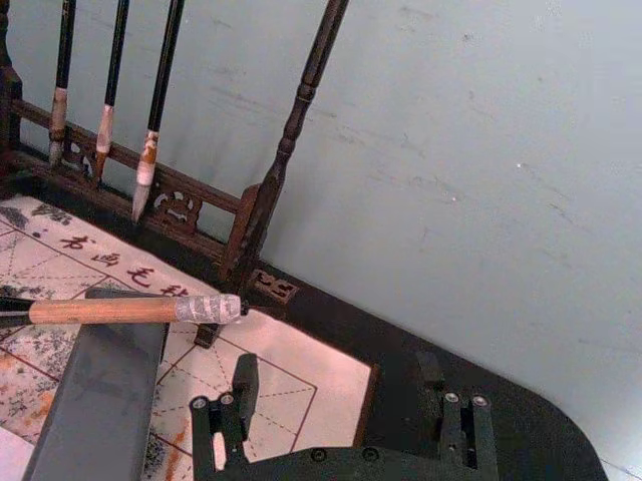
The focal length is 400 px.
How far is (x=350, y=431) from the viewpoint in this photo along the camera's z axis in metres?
0.293

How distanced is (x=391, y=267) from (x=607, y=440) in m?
0.300

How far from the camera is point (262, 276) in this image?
0.423m

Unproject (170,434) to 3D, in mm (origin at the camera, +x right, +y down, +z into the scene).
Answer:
(-91, 119, 241)

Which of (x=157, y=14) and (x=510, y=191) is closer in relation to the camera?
(x=510, y=191)

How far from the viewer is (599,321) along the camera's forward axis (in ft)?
1.265

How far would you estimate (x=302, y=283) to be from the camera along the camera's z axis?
0.445m

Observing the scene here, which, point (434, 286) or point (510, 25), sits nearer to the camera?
point (510, 25)

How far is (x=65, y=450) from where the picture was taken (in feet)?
0.516

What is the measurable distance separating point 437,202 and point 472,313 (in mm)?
126

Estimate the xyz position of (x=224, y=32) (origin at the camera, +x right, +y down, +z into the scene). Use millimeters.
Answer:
(-93, -205, 385)

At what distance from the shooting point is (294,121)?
0.924 ft

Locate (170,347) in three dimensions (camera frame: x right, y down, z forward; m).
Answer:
(-0.113, 0.081, 0.298)

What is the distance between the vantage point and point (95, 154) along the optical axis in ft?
1.084

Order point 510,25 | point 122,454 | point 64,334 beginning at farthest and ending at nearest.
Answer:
point 510,25
point 64,334
point 122,454

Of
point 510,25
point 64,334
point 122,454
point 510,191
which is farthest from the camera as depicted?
point 510,191

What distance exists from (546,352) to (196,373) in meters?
0.350

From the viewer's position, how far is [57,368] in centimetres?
25.5

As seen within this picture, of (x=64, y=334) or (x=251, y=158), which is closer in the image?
(x=64, y=334)

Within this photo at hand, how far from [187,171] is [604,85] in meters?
0.408

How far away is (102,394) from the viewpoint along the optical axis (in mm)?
183

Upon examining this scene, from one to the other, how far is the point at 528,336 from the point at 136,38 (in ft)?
1.691

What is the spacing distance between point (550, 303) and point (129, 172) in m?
0.485
